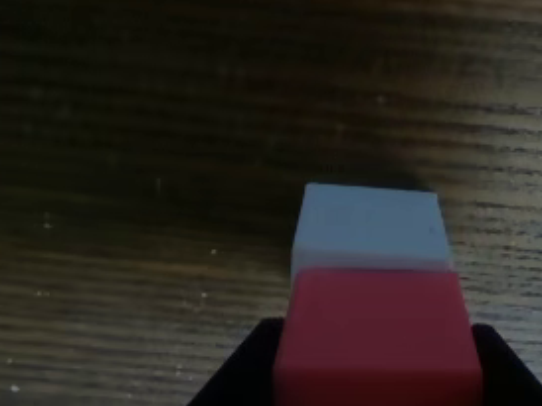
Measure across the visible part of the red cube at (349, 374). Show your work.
Physical size ≈ 2.5 cm
Endpoints: (275, 374), (479, 374)
Apparent size = 479 - 275 = 204 px
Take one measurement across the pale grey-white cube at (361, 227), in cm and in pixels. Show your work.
Physical size ≈ 2.6 cm
Endpoints: (297, 230), (442, 225)
Apparent size = √((442 - 297)² + (230 - 225)²) = 145 px
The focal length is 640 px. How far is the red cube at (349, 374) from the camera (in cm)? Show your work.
Depth = focal length × physical size / apparent size = 640 × 2.5 / 204 = 7.8 cm
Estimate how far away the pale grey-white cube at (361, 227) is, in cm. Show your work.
Depth = focal length × physical size / apparent size = 640 × 2.6 / 145 = 11.5 cm
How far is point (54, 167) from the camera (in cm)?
12.4
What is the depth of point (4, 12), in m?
0.116
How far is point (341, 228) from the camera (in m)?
0.111
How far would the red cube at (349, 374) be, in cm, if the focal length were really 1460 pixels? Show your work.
Depth = focal length × physical size / apparent size = 1460 × 2.5 / 204 = 17.9 cm
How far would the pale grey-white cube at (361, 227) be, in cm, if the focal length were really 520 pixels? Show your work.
Depth = focal length × physical size / apparent size = 520 × 2.6 / 145 = 9.3 cm
